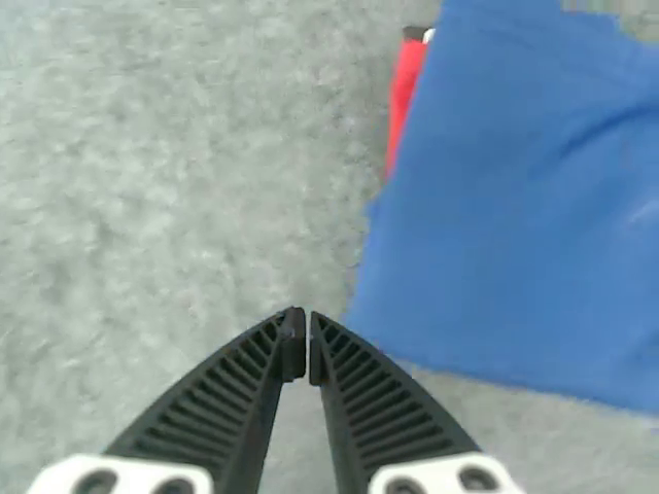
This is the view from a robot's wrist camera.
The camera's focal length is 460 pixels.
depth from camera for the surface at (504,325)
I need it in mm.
Approx. 211 mm
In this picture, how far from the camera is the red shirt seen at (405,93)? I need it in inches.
Approx. 9 in
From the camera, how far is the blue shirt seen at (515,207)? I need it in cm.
Approx. 21 cm
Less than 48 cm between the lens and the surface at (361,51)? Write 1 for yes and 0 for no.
1
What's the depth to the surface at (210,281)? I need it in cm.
Approx. 28 cm
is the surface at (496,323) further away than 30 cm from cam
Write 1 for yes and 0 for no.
0
